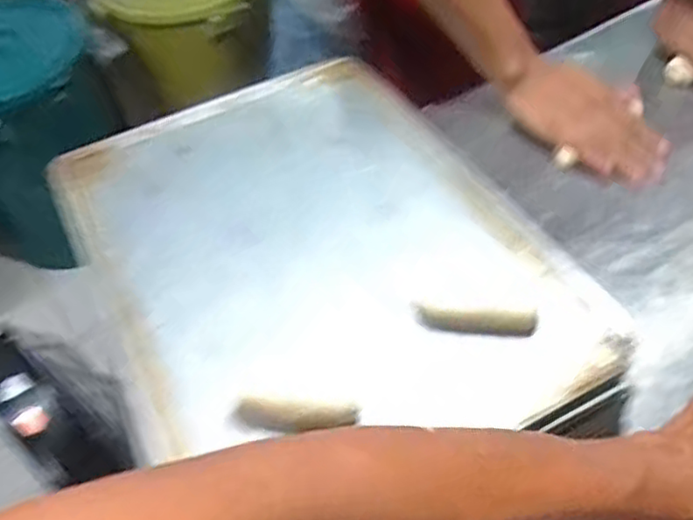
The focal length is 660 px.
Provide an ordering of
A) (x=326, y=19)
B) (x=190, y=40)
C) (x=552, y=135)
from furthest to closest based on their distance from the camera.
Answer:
(x=190, y=40), (x=326, y=19), (x=552, y=135)

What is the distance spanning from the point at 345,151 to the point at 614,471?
399 millimetres

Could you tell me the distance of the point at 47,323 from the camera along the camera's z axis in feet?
5.526

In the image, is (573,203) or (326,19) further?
(326,19)

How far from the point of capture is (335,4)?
90.2 cm

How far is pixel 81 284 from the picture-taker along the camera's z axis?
168.6cm

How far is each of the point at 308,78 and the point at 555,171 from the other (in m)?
0.284

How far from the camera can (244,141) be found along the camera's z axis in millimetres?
669

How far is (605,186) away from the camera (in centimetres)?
68.9

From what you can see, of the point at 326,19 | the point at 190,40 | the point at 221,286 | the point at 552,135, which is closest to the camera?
the point at 221,286

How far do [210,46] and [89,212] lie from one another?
3.033 feet

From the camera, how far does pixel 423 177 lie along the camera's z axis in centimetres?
61.1

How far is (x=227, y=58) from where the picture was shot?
1482 mm

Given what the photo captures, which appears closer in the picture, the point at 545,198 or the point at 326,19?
the point at 545,198

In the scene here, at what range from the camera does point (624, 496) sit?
33.5 cm

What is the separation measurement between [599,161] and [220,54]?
1015 millimetres

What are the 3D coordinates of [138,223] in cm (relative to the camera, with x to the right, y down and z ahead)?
(-19.0, -3.3, 60.4)

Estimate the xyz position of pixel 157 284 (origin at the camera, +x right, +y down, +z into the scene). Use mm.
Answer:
(-160, 21, 559)

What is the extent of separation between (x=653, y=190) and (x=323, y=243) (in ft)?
1.167

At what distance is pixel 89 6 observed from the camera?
1407 millimetres

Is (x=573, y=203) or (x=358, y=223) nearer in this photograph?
(x=358, y=223)

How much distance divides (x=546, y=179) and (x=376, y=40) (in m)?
0.345

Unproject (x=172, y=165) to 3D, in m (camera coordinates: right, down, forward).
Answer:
(-0.170, -0.093, 0.646)
